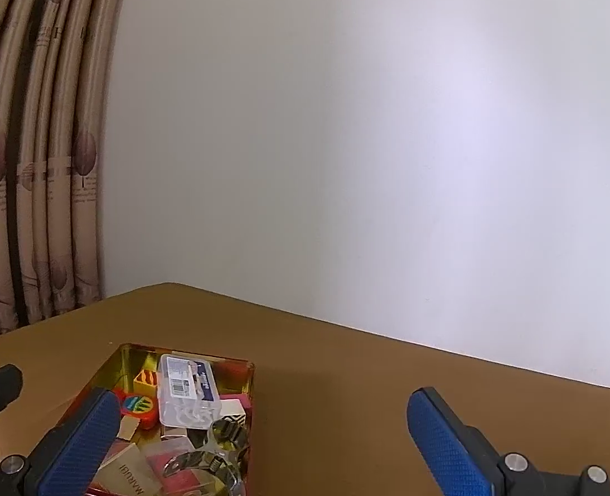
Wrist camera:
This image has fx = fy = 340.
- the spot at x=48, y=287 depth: 80 cm
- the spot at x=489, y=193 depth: 57 cm
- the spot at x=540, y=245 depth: 54 cm
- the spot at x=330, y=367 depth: 52 cm
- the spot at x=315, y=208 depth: 69 cm
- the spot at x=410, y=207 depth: 63 cm
